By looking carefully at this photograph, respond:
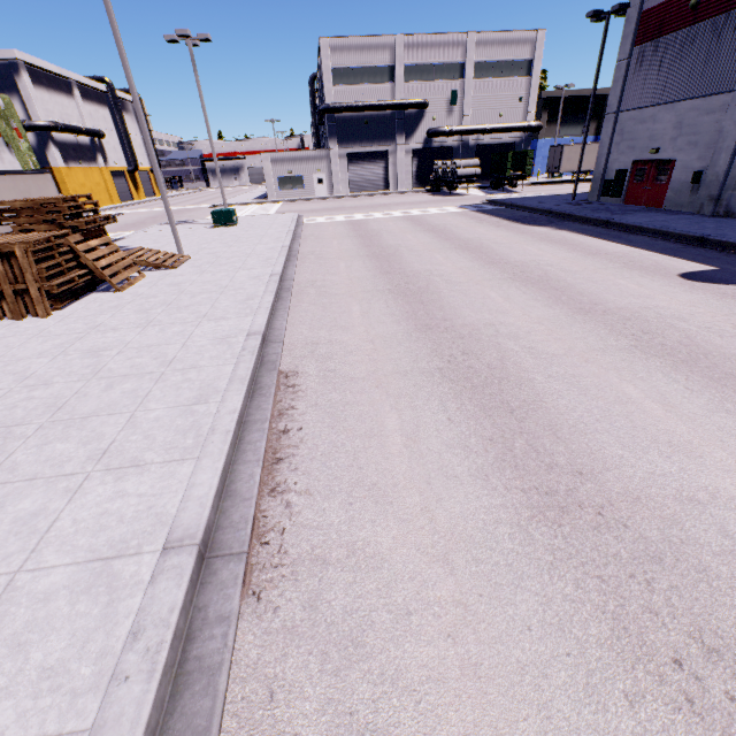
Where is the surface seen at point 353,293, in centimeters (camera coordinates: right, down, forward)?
(-42, -217, 1077)

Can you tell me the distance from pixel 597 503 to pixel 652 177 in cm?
2451

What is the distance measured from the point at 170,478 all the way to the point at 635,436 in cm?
576

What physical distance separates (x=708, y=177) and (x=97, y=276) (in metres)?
26.1

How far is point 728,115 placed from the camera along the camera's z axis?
16.2 m

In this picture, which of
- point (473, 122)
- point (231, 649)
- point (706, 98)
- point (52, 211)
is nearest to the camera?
point (231, 649)

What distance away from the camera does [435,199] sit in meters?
35.3

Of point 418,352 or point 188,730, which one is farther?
point 418,352

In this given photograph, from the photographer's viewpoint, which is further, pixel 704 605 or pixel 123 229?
pixel 123 229

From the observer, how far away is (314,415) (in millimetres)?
5574

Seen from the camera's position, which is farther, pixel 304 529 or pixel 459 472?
pixel 459 472

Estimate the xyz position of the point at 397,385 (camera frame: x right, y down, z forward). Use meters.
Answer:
(0.49, 0.30, 6.19)

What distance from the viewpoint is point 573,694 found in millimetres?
2541

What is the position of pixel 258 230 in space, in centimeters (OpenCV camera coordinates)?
(-647, -809, 2167)

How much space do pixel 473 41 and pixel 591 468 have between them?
5222cm

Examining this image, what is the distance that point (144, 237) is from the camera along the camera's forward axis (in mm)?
22031

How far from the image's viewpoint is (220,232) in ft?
71.4

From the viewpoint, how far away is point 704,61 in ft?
56.1

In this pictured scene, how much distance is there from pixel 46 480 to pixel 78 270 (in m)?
9.38

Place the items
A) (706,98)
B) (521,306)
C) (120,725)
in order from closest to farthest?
(120,725) → (521,306) → (706,98)

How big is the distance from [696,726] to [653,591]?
2.92 feet

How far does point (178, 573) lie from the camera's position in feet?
10.4

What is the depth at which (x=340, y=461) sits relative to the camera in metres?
4.67
